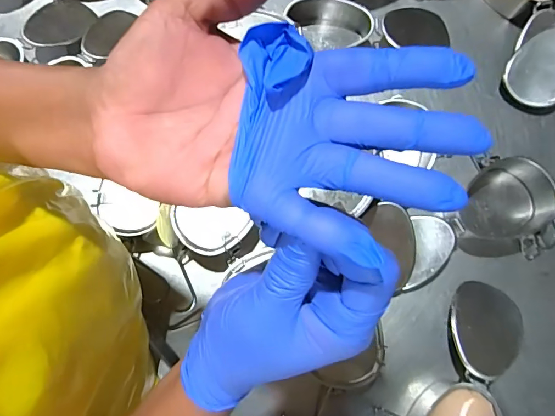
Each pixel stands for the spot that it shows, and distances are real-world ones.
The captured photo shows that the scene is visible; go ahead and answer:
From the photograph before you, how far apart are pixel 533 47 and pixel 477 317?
48.6 centimetres

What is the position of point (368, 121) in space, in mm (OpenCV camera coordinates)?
(43, -42, 198)

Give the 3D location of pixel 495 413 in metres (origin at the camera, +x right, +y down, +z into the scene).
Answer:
(0.302, 0.286, 0.611)

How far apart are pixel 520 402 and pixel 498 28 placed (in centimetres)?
66.7

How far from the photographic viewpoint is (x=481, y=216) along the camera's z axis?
72.5cm

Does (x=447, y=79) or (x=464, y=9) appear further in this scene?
(x=464, y=9)

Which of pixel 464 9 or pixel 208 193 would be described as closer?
pixel 208 193

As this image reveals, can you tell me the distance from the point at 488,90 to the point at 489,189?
18.8 cm

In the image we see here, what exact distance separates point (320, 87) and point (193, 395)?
19.9cm

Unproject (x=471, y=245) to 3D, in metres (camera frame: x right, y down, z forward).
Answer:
(0.323, 0.061, 0.715)

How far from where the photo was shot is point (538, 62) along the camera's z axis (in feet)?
2.445

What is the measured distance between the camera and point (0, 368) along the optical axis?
0.681 ft

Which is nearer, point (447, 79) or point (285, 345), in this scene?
point (447, 79)

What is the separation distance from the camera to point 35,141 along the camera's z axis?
239mm

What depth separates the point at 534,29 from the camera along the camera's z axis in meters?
0.746

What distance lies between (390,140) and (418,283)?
0.536m

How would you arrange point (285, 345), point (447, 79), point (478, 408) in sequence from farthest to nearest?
point (478, 408) → point (285, 345) → point (447, 79)

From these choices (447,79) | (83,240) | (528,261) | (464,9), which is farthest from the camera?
(464,9)

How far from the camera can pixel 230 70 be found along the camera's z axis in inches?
8.09

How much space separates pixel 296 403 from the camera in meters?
0.664

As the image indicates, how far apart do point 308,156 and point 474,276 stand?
615 millimetres

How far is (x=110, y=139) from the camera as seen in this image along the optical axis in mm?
204

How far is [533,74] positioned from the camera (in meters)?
0.744
